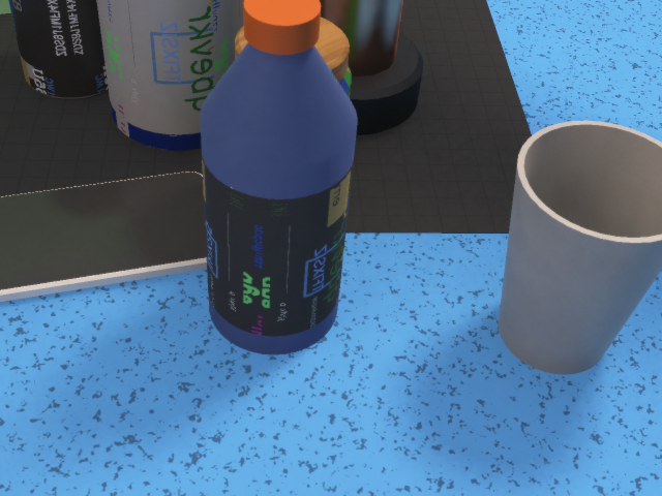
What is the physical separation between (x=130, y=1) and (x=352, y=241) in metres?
0.177

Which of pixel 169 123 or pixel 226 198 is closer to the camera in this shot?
pixel 226 198

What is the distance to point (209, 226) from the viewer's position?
0.423 m

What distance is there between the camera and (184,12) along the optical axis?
0.491 metres

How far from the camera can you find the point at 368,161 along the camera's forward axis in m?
0.570

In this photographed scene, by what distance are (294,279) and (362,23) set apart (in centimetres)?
19.5

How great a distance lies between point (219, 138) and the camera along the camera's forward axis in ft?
1.241

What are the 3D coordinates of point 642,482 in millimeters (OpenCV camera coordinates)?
(144, 108, 424)

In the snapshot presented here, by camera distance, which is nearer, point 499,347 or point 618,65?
point 499,347

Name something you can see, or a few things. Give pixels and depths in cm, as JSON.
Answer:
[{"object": "bottle", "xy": [276, 183], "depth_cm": 37.9}, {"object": "cup", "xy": [569, 262], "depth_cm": 39.9}]

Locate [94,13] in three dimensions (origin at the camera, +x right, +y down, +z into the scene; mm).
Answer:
(-142, -141, 555)

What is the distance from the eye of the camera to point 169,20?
0.493 m

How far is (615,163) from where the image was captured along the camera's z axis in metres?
0.444

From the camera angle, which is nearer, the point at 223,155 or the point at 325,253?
the point at 223,155

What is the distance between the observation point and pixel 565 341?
44.1 cm

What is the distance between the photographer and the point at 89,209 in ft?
1.683

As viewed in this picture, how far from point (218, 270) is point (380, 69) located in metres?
0.204

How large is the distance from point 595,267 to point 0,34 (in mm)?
450
